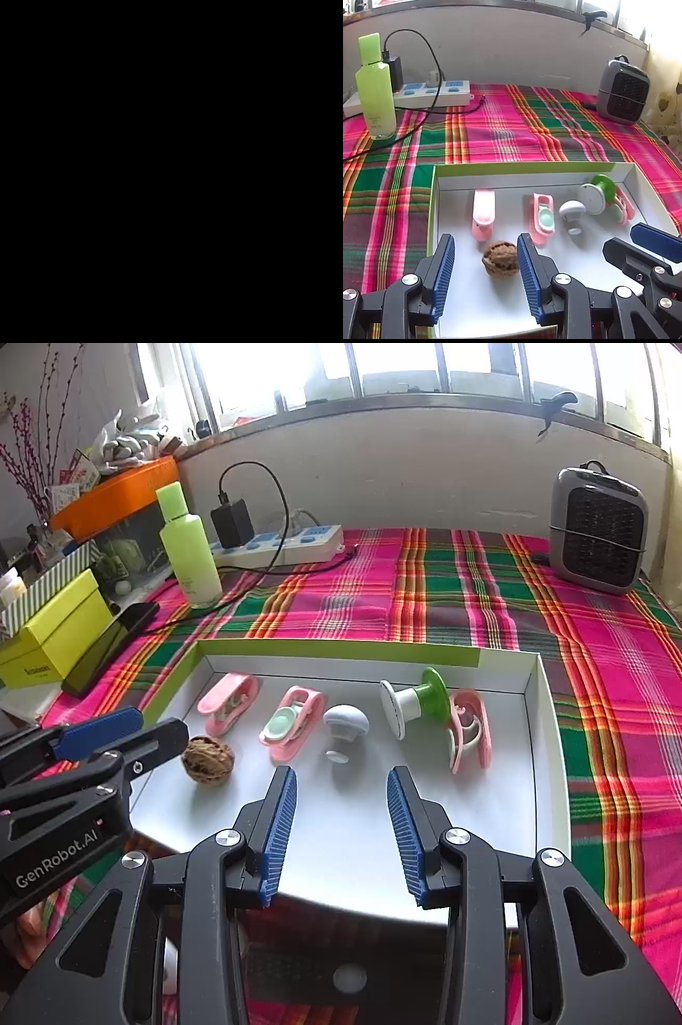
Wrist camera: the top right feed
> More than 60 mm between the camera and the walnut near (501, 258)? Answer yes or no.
Yes
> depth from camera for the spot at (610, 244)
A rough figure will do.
127 mm
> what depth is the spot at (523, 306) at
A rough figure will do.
134 mm
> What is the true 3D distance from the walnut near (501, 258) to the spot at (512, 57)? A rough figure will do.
520 mm
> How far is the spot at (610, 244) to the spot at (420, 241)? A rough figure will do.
154 mm
